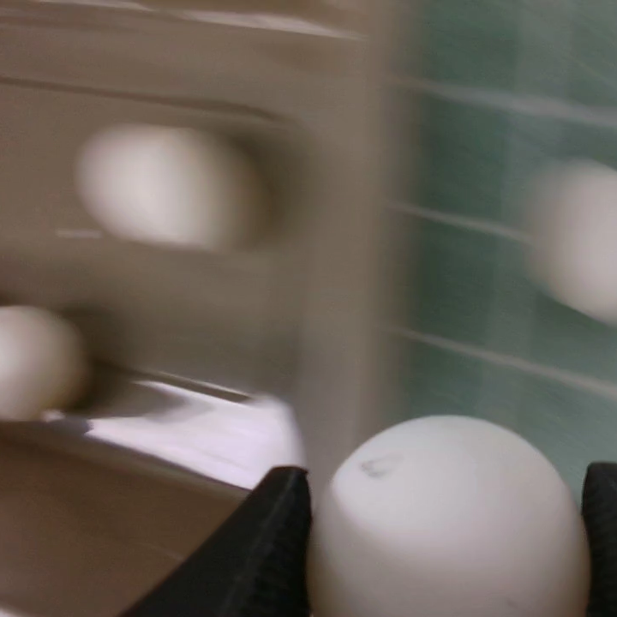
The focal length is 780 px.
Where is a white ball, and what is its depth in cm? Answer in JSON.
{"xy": [450, 530], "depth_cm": 9.4}
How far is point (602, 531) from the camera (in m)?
0.102
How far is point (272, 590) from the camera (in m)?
0.093
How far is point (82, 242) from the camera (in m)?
0.270
